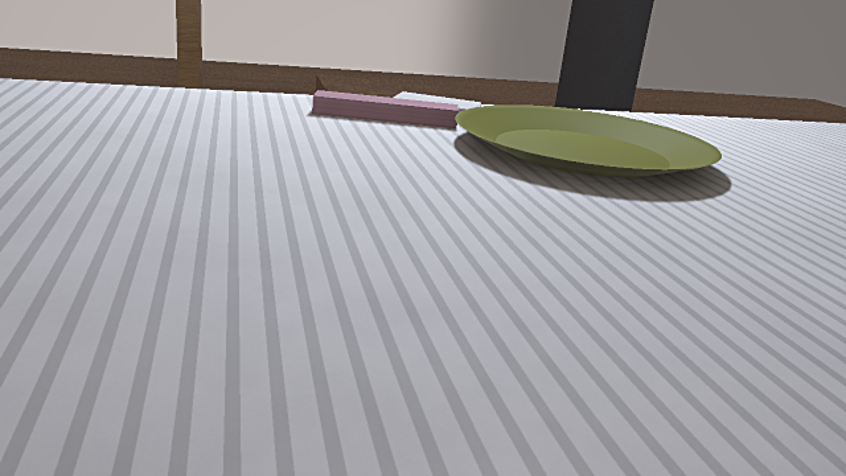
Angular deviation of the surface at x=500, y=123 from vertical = 67°
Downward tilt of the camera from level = 21°
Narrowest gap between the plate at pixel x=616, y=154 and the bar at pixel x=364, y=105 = 0.5 centimetres
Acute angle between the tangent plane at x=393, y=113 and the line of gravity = 0°
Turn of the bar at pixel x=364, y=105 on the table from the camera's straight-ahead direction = 89°
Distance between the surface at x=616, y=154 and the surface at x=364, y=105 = 20.3 centimetres
